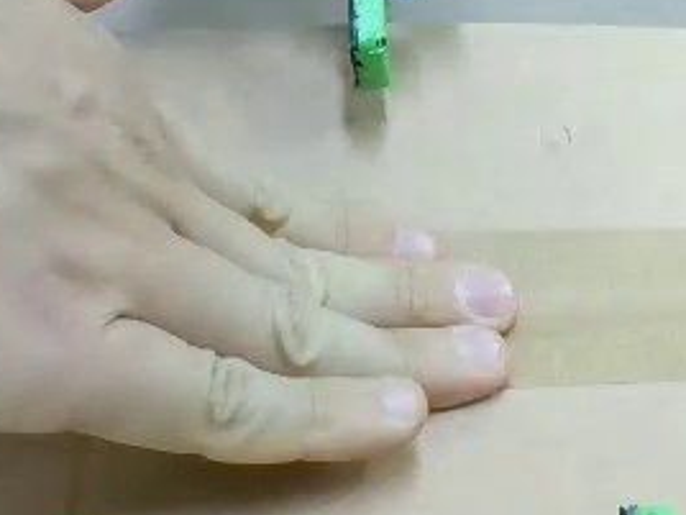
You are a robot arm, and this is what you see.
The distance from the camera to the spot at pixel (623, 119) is 24.7 cm.
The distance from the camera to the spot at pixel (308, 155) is 23.6 cm.
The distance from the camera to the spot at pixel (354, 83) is 25.6 cm.
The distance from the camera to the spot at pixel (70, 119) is 14.1 cm.
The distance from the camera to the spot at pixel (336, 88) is 25.5 cm.
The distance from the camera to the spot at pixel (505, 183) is 22.8 cm.
